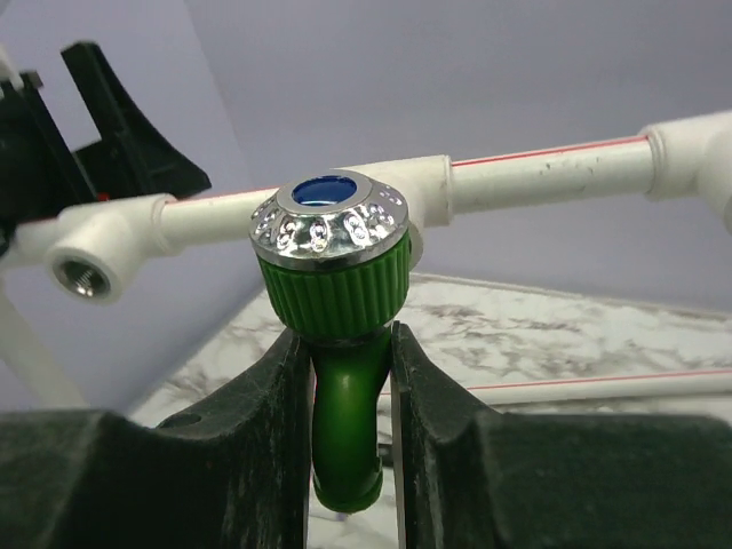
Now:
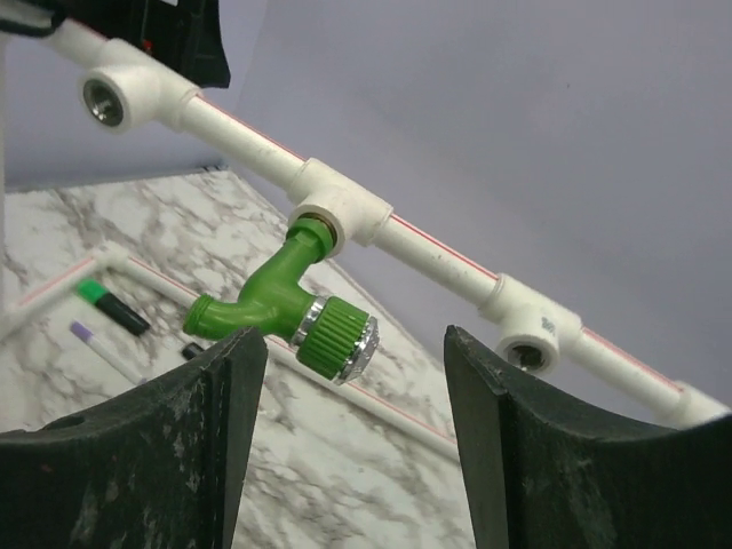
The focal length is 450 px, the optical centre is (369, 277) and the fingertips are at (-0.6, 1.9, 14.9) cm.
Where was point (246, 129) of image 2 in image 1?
[234, 197]
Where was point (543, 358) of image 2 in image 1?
out of view
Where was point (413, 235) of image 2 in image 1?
[495, 165]
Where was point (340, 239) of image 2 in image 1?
[413, 237]
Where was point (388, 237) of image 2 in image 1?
[467, 190]
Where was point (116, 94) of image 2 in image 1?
[83, 258]
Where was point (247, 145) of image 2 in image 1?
[241, 212]
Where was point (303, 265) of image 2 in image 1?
[395, 297]
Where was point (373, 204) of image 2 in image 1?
[422, 166]
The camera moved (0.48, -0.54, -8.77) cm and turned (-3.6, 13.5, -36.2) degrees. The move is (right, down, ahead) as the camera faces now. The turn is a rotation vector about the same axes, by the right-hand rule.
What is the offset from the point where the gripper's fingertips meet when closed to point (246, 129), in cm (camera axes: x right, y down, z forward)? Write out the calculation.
Same point in image 1: (234, 197)
Lens distortion: small
Without the rotation = (234, 197) rotated by (3.6, -13.5, 36.2) degrees = (205, 55)
Shift in y = 55 − 129 = -74 px
Pixels from centre = 55 − 277 = -222 px
Depth = (focal length × move down − pixels from centre × move ahead) ÷ shift = (450 × (-0.54) − (-222) × (-8.77)) ÷ (-74) = (-243 − 1946.94) ÷ (-74) = -2189.94 ÷ (-74) = 29.6 cm
Right of the camera = (x − centre x) × depth ÷ focal length = (246 − 369) × 29.6 ÷ 450 = -8.1 cm
Down from the camera = (y − centre y) × depth ÷ focal length = (129 − 277) × 29.6 ÷ 450 = -9.7 cm
Offset = (right, down, depth) − fingertips = (-8.1, -9.7, 29.6) − (-0.6, 1.9, 14.9) = (-7.5, -11.6, 14.7) cm
Would closing now pinch that exact spot? no
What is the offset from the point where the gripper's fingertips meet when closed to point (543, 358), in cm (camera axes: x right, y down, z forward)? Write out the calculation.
Same point in image 1: out of view, so can't triangulate
Depth by eye ≈ 27.7 cm
Right of the camera = (x − centre x) × depth ÷ focal length = (543 − 369) × 27.7 ÷ 450 = 10.7 cm
Down from the camera = (y − centre y) × depth ÷ focal length = (358 − 277) × 27.7 ÷ 450 = 5.0 cm
Offset = (right, down, depth) − fingertips = (10.7, 5.0, 27.7) − (-0.6, 1.9, 14.9) = (11.3, 3.1, 12.8) cm
Would closing now pinch that exact spot? no
